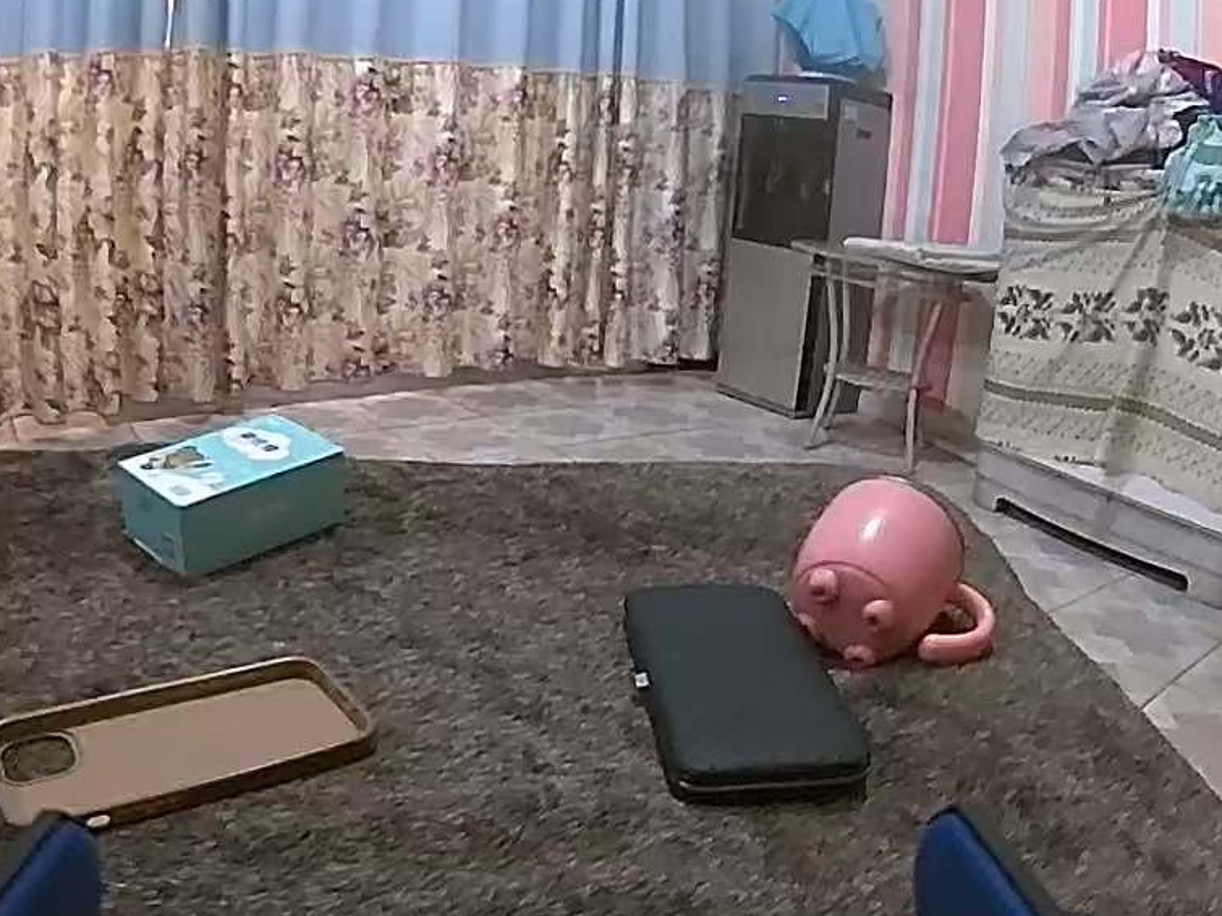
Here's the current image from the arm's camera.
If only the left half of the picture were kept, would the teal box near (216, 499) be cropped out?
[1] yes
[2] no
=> [2] no
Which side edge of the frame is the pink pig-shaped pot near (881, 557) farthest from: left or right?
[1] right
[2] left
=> [2] left
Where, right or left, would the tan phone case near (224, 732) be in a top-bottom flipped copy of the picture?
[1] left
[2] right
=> [1] left
